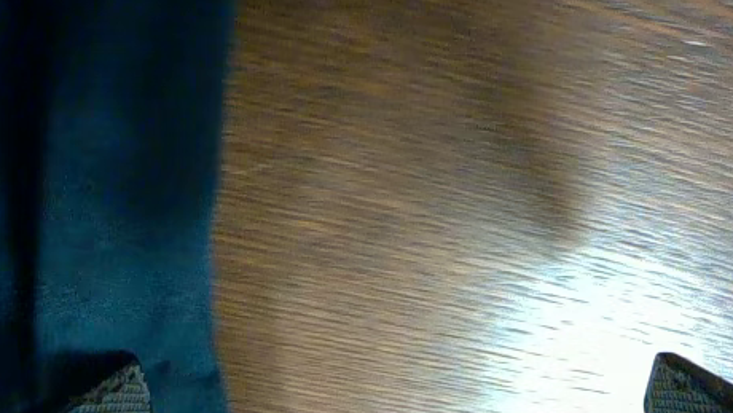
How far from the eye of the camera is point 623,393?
12.6 cm

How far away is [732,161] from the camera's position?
0.099 meters

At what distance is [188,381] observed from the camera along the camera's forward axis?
0.122 metres

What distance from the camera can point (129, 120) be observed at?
0.320ft

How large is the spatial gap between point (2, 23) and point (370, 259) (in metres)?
0.078

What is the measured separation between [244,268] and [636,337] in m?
0.092

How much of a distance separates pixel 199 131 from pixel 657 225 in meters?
0.095

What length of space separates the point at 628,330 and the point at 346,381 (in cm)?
6.8

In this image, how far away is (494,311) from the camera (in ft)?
0.381

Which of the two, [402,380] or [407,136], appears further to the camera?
[402,380]

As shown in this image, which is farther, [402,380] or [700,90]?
[402,380]

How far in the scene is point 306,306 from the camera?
11.7cm

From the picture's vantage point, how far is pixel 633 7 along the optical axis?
8.7 centimetres

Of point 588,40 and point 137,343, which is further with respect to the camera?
point 137,343

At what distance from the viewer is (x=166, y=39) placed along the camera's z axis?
0.092 m

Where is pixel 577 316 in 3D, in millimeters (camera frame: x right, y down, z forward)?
(49, 25, 116)

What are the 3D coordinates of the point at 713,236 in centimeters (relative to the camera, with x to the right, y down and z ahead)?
(7.5, 0.7, 10.7)

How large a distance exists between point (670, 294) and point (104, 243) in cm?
12.2

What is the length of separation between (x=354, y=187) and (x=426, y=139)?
0.057ft

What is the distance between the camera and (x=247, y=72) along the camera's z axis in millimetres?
95

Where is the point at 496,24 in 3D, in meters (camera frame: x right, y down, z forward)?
(0.023, -0.032, 0.090)
